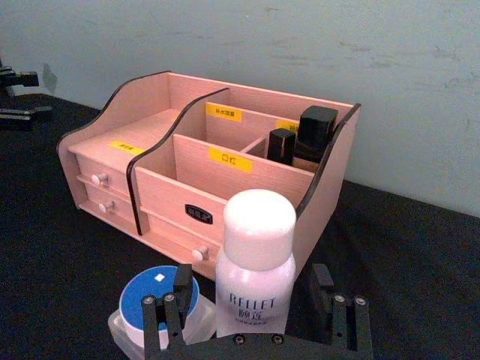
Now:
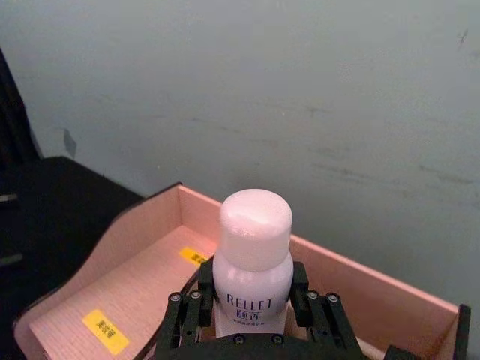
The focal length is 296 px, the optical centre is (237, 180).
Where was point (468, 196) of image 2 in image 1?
[368, 60]
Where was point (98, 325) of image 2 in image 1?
[120, 145]
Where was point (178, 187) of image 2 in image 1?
[168, 73]
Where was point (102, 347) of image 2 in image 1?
[127, 153]
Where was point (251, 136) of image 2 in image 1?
[223, 40]
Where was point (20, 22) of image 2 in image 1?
out of view
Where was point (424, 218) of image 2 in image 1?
[344, 83]
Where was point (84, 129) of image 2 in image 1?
[66, 60]
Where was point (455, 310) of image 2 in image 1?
[352, 106]
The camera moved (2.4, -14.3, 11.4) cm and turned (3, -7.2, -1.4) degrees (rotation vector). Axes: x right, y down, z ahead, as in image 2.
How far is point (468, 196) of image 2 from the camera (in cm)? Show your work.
In image 1: (368, 60)
Lens distortion: small
Corrected for the turn = (368, 60) rotated by (-3, 7.2, 1.4) degrees = (415, 74)
Shift in y = 74 - 196 = -122 px
Pixels from centre = 74 - 180 = -106 px
Depth = (focal length * move down - pixels from centre * move ahead) / shift = (296 * (-14.3) - (-106) * 11.4) / (-122) = (-4232.8 - (-1208.4)) / (-122) = -3024.4 / (-122) = 24.8 cm
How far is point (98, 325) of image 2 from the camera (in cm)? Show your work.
In image 1: (120, 145)
Lens distortion: small
Corrected for the turn = (120, 145) rotated by (-3, 7.2, 1.4) degrees = (162, 159)
Shift in y = 159 - 325 = -166 px
Pixels from centre = 159 - 180 = -21 px
Depth = (focal length * move down - pixels from centre * move ahead) / shift = (296 * (-14.3) - (-21) * 11.4) / (-166) = (-4232.8 - (-239.4)) / (-166) = -3993.4 / (-166) = 24.1 cm
